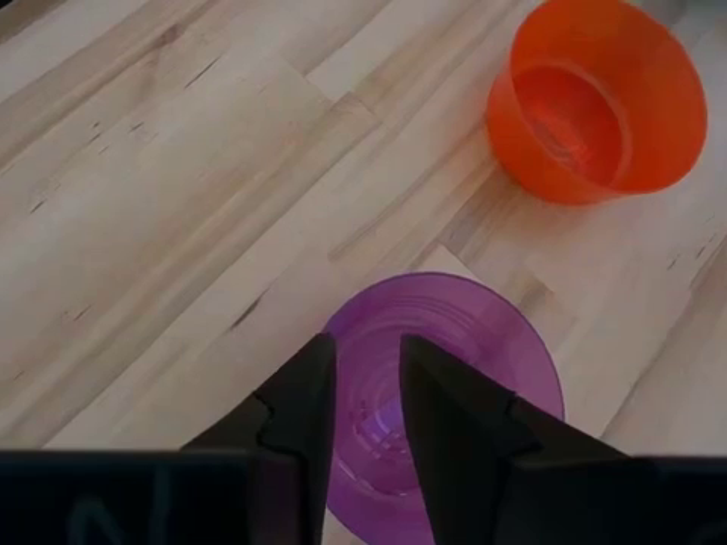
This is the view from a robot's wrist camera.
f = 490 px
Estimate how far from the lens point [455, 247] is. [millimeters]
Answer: Depth: 275 millimeters.
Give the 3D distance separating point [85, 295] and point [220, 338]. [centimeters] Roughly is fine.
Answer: Straight line: 7 centimeters.
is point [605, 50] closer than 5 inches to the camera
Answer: No.
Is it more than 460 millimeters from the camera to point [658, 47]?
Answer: No.
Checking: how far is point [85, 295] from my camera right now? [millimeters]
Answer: 220 millimeters or so.
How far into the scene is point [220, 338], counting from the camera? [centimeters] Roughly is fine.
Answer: The depth is 23 centimeters.
